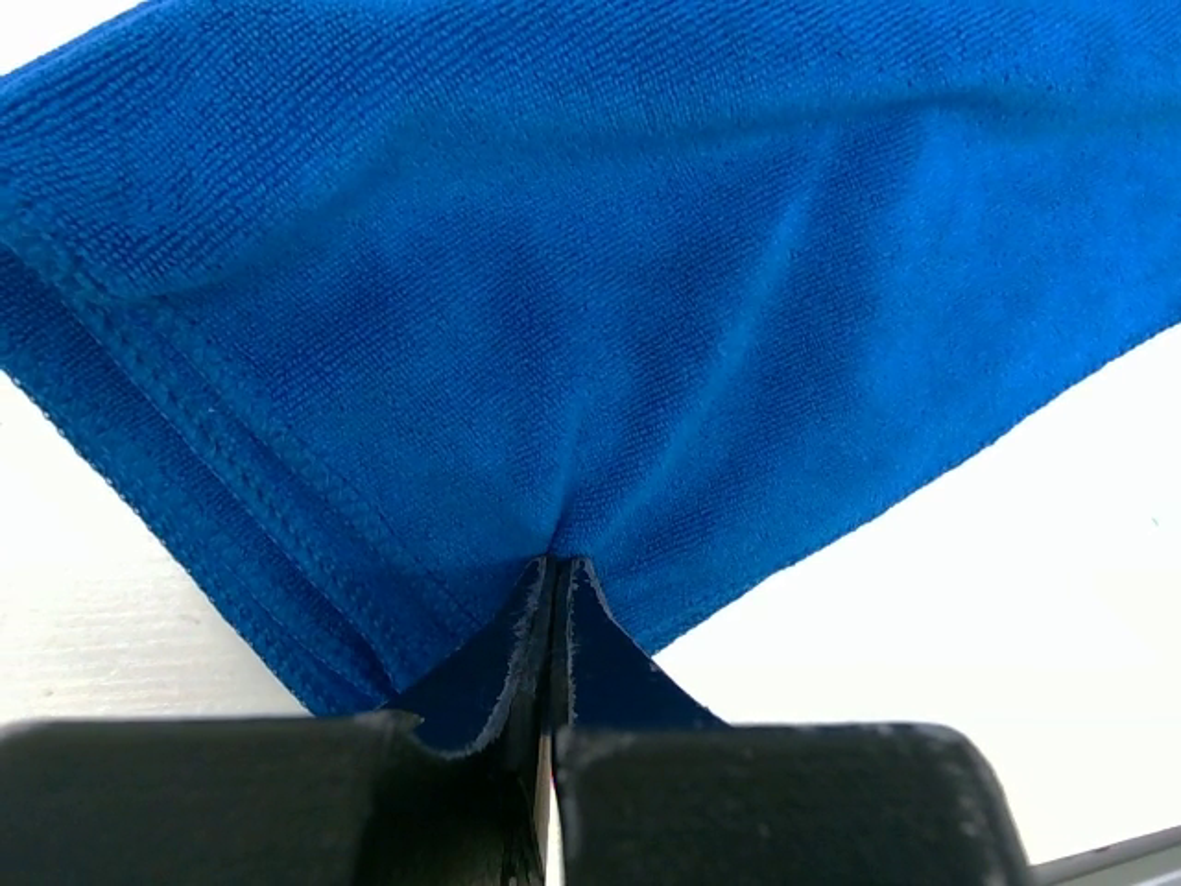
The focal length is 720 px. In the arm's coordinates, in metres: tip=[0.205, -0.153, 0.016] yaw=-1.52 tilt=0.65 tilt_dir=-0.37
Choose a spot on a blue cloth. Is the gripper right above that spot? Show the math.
Blue cloth: at (408, 296)
Spot straight below the gripper: (562, 567)
Gap right in the image ~ -0.027 m
Gap up in the image ~ 0.054 m
Image right, in the arm's axes = (cos(yaw), sin(yaw)) = (cos(-1.52), sin(-1.52)) = (0.051, -0.999)
Image up, in the arm's axes = (-sin(yaw), cos(yaw)) = (0.999, 0.051)
Move = gap right * image right + gap up * image up = -0.027 * (0.051, -0.999) + 0.054 * (0.999, 0.051) = (0.053, 0.030) m
New position = tip + move = (0.205, -0.153) + (0.053, 0.030) = (0.258, -0.123) m
Length of the move = sqrt(0.053**2 + 0.030**2) = 0.061 m
Lined up (within 0.02 m)? 0.061 >= 0.02, so no
